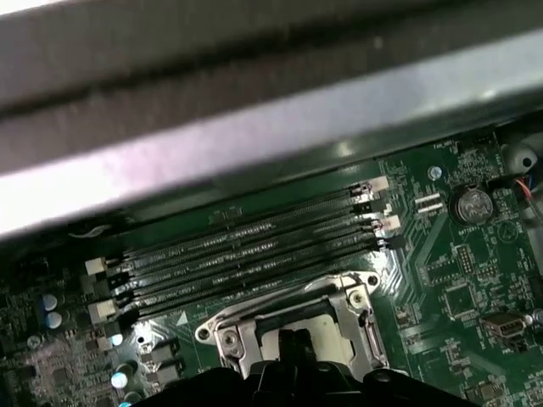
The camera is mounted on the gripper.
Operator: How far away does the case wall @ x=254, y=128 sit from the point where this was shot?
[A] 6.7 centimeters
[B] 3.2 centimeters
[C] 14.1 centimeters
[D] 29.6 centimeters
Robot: B
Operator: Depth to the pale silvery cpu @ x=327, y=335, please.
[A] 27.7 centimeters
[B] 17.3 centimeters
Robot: B
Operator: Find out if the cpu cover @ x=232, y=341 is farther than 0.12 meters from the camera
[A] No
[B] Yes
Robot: B
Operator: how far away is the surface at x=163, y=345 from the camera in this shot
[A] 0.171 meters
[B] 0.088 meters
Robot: A
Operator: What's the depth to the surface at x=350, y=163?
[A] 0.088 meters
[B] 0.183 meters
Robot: B
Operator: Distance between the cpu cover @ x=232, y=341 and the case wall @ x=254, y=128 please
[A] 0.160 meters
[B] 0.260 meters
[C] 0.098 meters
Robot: A
